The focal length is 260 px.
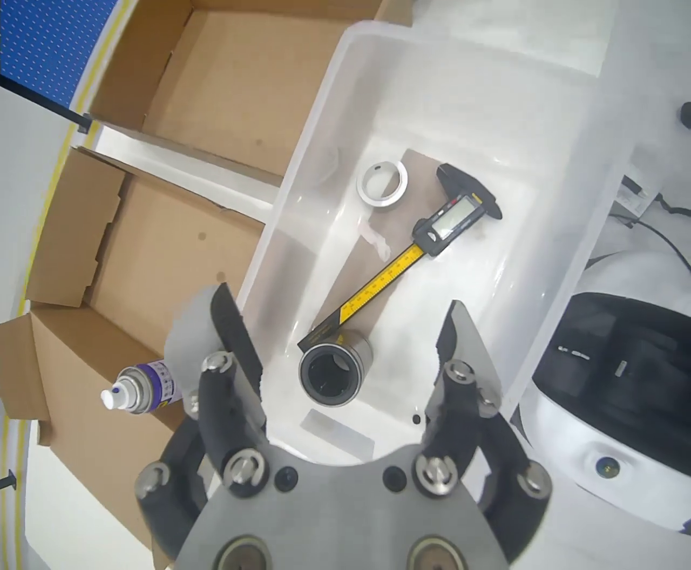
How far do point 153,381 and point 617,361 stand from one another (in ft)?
3.019

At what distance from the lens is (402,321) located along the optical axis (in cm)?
25.4

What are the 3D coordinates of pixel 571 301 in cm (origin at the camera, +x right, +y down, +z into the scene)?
(57.8, 1.2, 61.9)

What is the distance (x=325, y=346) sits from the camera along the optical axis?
0.199 meters

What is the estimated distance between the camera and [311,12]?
276 mm

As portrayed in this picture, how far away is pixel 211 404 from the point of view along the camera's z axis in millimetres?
77

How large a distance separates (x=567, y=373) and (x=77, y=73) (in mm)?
1497

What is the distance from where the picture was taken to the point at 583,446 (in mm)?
524

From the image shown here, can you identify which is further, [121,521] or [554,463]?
[554,463]

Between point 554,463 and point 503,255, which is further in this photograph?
point 554,463

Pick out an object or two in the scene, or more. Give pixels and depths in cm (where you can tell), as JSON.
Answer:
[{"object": "black sleeve", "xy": [336, 375], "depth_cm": 20.5}, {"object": "clear bin", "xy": [303, 146]}]

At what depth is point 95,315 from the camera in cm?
34.5

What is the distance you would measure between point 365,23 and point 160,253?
0.326 m

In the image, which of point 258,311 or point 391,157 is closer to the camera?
point 258,311

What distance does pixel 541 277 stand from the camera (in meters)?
0.224

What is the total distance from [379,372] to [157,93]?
467 millimetres

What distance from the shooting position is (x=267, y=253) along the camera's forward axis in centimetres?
18.9

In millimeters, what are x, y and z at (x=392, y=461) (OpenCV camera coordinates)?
(13, 41, 63)
